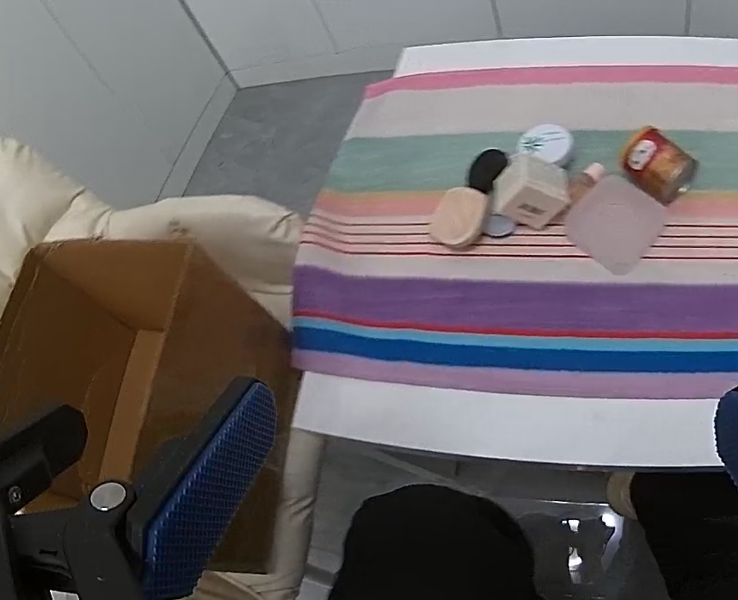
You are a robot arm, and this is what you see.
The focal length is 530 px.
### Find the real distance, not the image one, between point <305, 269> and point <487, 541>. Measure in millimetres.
approximately 339 mm

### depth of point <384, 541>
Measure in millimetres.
approximately 388 mm

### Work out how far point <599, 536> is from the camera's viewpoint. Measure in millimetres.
approximately 775 mm

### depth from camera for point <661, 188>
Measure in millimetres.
approximately 448 mm

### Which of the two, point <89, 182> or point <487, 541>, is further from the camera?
point <89, 182>

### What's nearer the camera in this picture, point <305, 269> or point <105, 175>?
point <305, 269>

